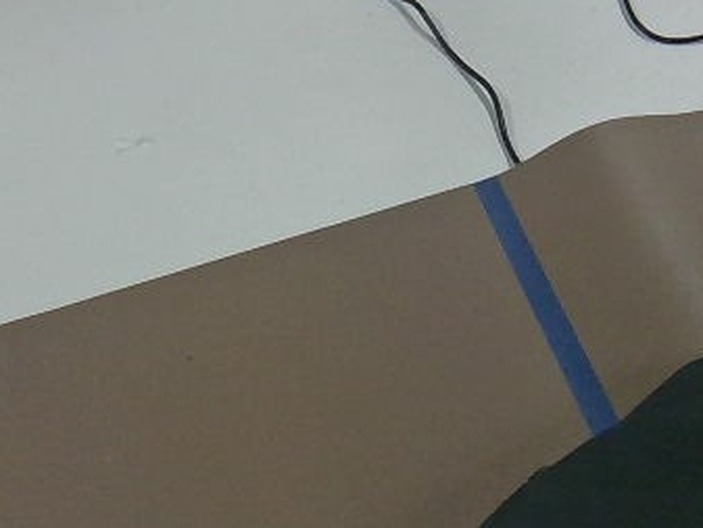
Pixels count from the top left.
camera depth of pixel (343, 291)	14 inches
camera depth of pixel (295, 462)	13 inches
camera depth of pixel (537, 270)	14 inches
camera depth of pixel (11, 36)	26 inches
